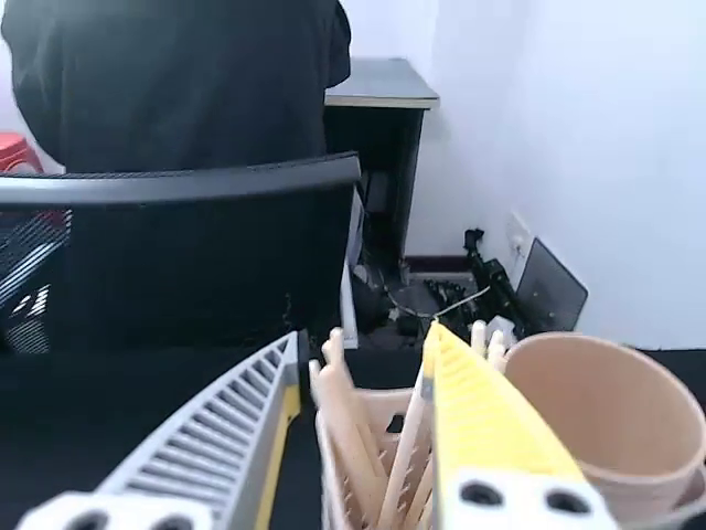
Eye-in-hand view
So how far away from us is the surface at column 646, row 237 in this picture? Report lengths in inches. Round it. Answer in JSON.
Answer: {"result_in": 38}
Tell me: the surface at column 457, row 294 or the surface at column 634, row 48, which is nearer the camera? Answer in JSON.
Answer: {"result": "surface at column 634, row 48"}
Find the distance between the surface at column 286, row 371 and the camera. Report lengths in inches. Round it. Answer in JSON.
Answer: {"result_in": 4}
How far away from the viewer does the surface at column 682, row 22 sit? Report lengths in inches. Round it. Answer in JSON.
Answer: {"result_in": 34}
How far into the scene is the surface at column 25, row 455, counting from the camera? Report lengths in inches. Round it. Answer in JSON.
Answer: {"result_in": 14}
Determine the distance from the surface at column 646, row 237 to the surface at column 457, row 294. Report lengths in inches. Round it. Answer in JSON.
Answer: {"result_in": 30}
